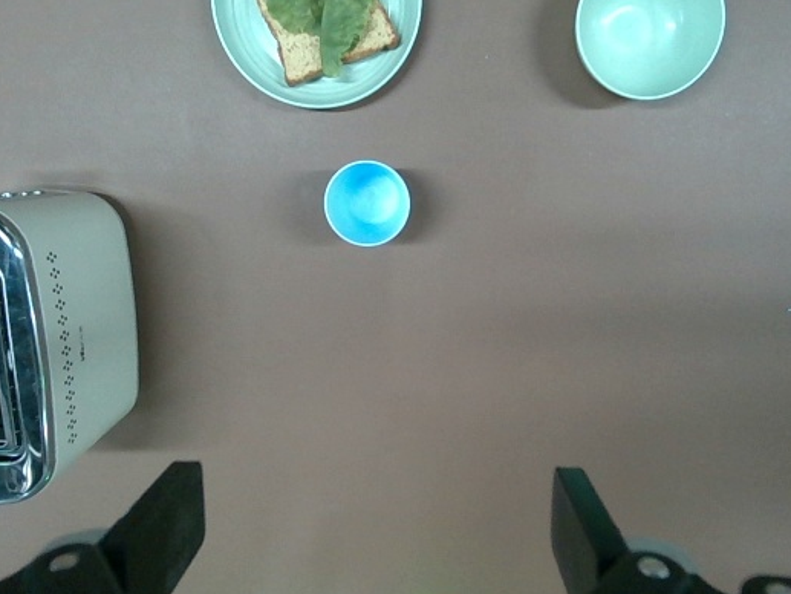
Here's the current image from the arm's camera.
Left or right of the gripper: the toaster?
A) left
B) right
A
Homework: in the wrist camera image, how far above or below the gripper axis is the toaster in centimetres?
up by 1.2 centimetres
